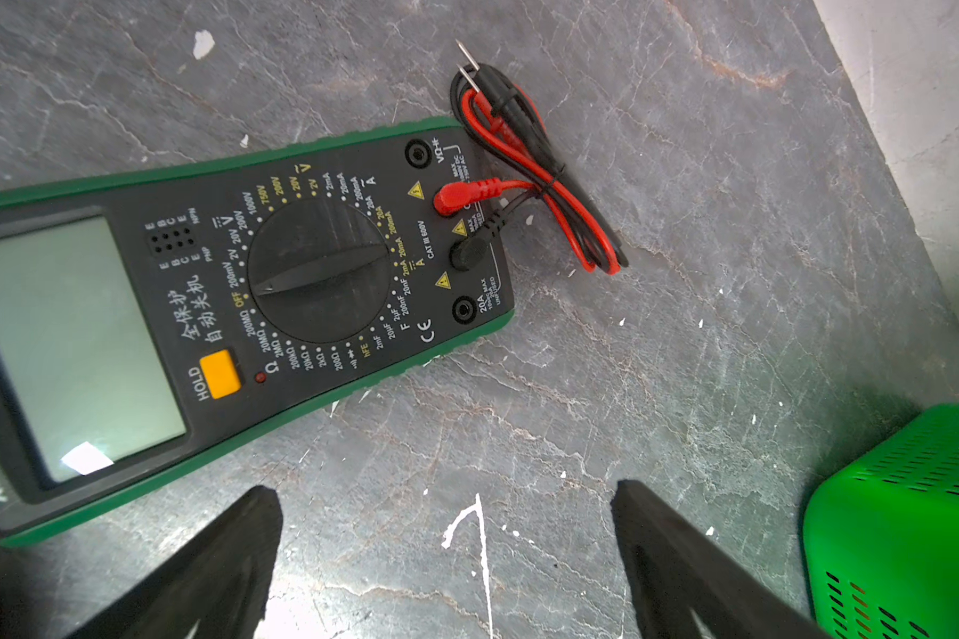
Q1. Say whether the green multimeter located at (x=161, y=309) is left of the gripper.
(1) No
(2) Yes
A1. 2

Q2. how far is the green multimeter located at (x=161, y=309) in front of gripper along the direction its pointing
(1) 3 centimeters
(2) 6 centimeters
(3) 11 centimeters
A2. 1

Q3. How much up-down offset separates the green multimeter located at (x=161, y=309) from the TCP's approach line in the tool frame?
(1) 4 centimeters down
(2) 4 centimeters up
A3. 2

